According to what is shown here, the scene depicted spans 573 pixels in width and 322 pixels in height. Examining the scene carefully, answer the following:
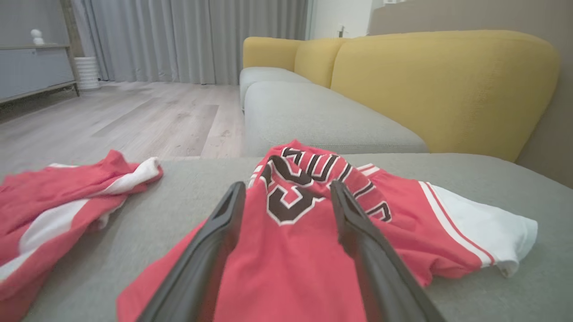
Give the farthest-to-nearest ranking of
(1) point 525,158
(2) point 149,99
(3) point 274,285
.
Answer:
1. (2) point 149,99
2. (1) point 525,158
3. (3) point 274,285

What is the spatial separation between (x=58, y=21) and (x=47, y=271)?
336.3 cm

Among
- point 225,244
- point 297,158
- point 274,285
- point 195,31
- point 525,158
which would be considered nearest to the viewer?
point 225,244

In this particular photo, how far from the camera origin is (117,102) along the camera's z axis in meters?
2.092

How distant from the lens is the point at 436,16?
3.461 ft

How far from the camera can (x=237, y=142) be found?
1.422 metres

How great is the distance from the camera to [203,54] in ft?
10.318

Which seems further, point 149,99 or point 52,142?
point 149,99

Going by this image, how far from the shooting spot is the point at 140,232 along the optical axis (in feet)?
0.739

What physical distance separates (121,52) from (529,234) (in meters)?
4.109

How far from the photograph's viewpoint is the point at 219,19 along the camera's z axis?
2999 millimetres

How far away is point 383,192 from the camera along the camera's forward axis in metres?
0.298

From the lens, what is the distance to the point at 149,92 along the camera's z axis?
2.516 metres

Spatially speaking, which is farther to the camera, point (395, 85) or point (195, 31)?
point (195, 31)

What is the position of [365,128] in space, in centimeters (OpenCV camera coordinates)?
(24.8, -13.5, 69.3)

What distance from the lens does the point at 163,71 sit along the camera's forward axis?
316.1cm

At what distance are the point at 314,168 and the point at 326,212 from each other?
0.158ft

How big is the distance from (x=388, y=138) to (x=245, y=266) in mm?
630

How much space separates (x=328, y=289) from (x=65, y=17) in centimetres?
355.7

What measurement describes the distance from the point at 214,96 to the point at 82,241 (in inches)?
103.38

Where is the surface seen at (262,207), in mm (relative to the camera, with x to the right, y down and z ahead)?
(-22, 34, 200)

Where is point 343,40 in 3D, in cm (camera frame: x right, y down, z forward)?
(39.7, -91.8, 151.6)

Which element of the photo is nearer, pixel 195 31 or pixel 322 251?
pixel 322 251
